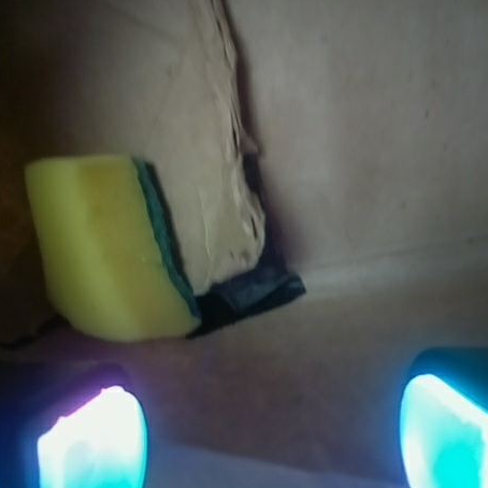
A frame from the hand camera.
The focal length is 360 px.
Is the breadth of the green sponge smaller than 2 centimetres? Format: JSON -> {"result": false}
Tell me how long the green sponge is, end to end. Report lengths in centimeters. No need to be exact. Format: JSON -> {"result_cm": 6}
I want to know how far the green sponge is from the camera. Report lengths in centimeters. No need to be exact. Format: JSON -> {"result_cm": 11}
